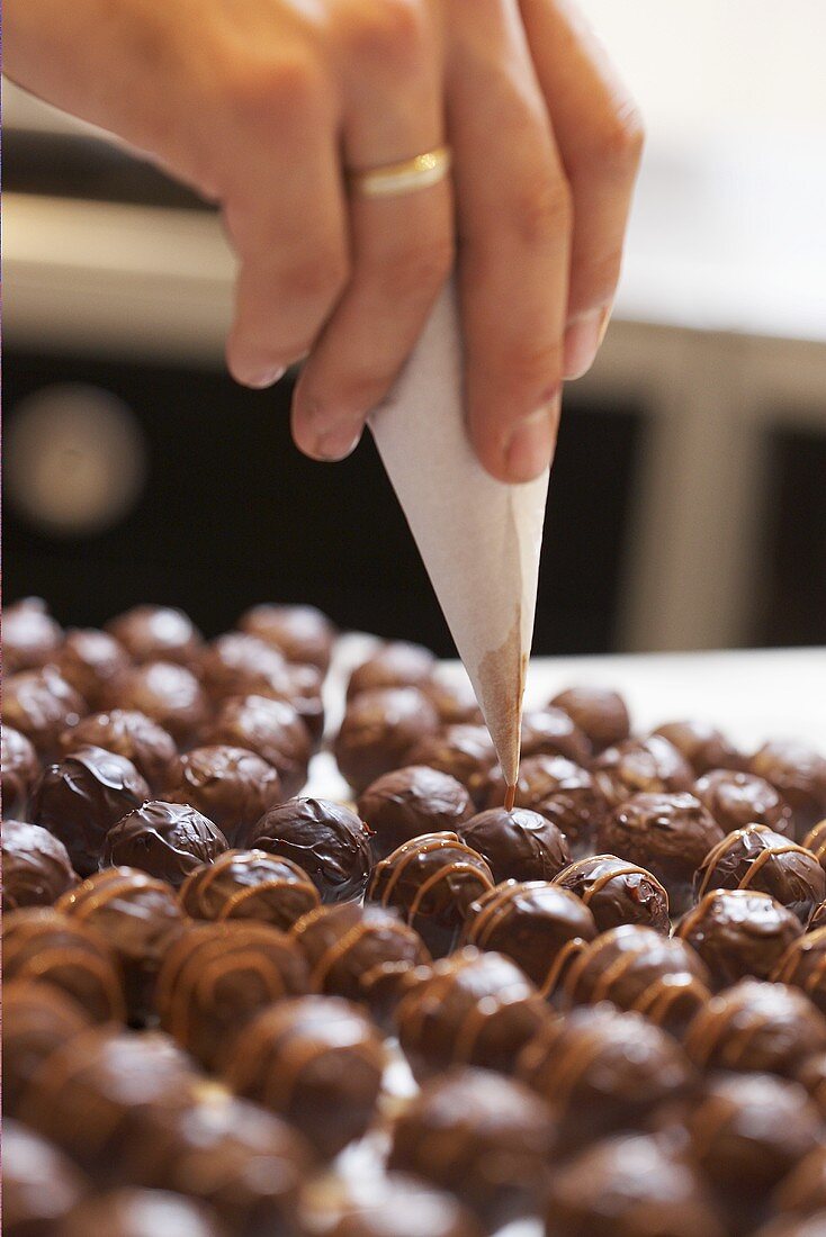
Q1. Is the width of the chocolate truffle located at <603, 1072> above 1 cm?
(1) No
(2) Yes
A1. 2

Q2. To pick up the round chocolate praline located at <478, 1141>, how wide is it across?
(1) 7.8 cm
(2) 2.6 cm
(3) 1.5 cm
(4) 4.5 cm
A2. 2

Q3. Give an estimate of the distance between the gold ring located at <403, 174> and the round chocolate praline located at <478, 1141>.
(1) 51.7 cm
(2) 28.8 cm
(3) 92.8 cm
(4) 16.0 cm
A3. 4

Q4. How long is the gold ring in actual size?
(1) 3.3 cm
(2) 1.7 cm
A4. 2

